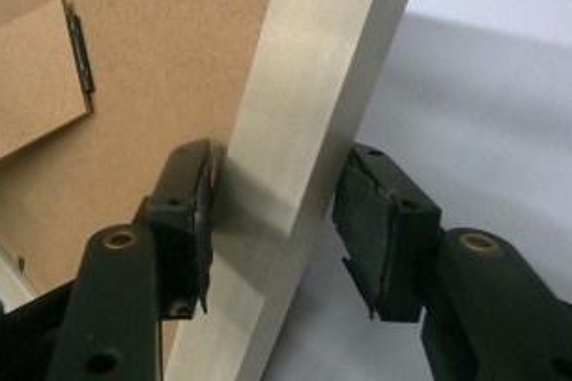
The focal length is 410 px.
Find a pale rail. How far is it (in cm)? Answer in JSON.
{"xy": [324, 73], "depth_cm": 7.9}
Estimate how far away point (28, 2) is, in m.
0.186
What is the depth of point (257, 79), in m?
0.088
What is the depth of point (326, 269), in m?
0.162
